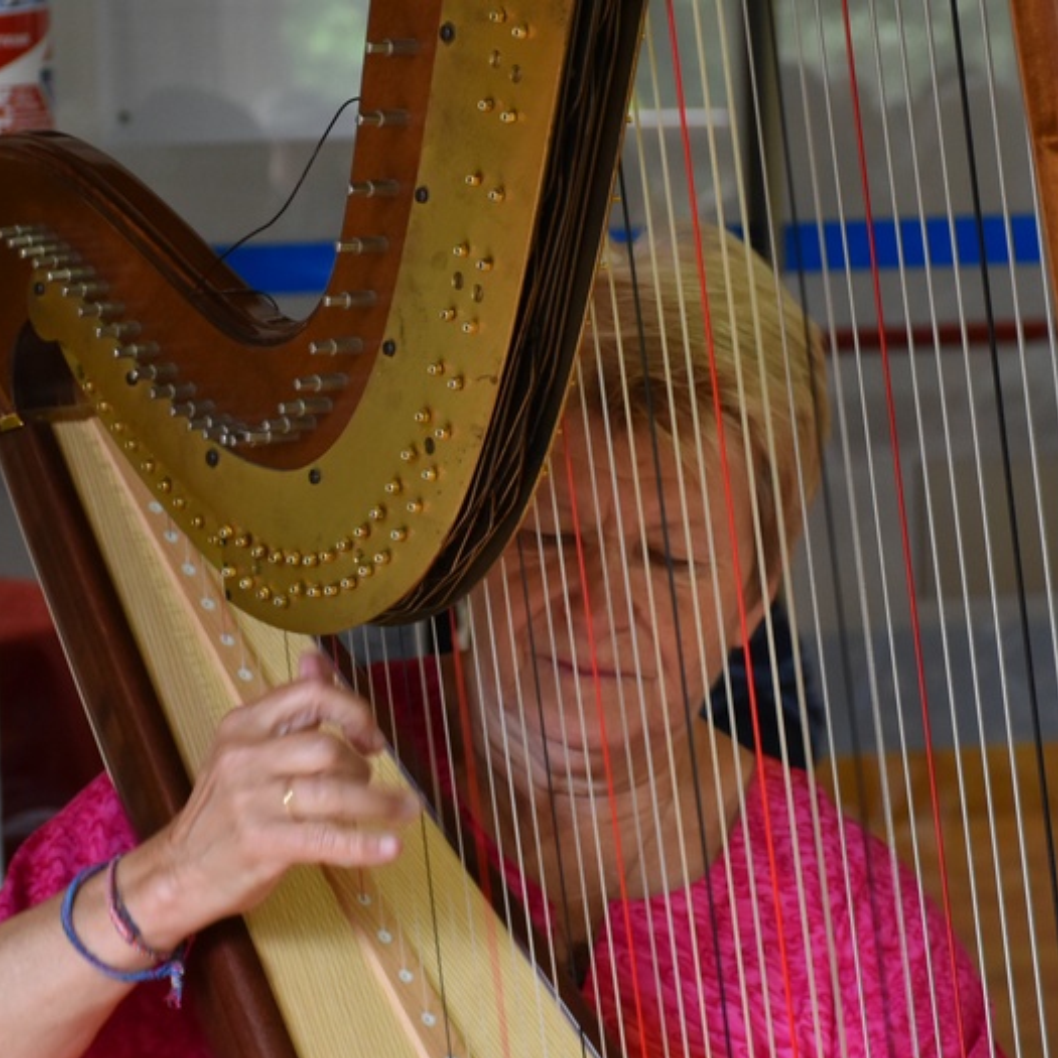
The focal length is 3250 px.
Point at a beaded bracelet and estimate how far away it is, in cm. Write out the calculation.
Location: (113, 970)
Edge pixels: (65, 897), (182, 998)
Size in the image = sqrt((182 - 65)**2 + (998 - 897)**2) = 155 px
Real size ~ 6.8 cm
Depth = focal length * real size / size in the image = 3250 * 6.8 / 155 = 142.6 cm
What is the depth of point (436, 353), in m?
1.234
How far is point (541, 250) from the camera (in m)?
1.186
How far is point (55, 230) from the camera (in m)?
1.595
